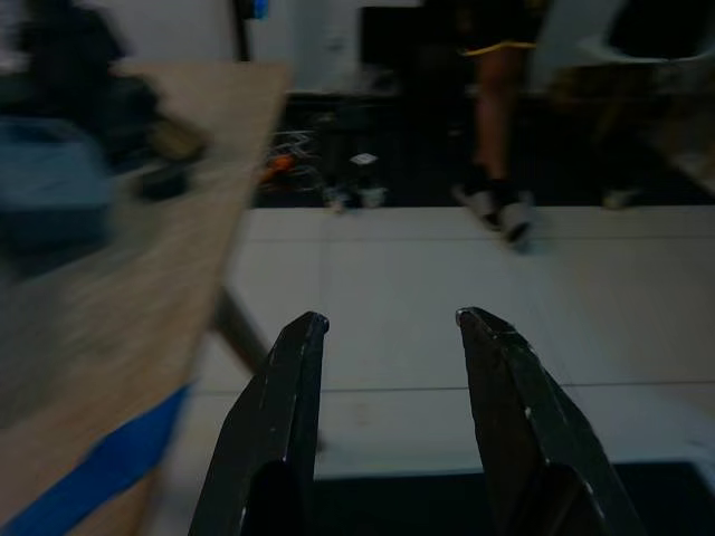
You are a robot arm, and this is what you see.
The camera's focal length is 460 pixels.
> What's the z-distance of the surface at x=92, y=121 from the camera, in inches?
11.5 in
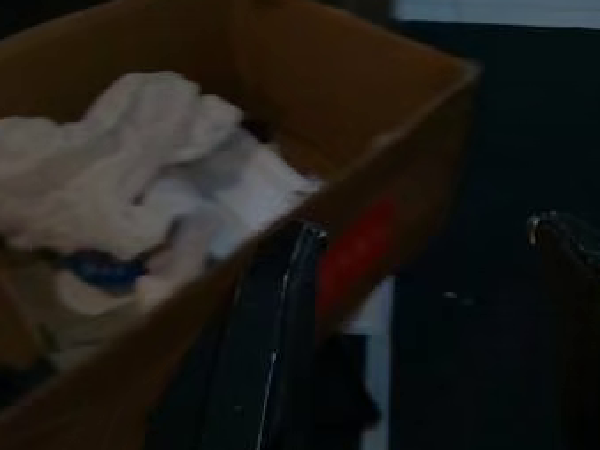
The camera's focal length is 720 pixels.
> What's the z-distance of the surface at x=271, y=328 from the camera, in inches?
3.3 in
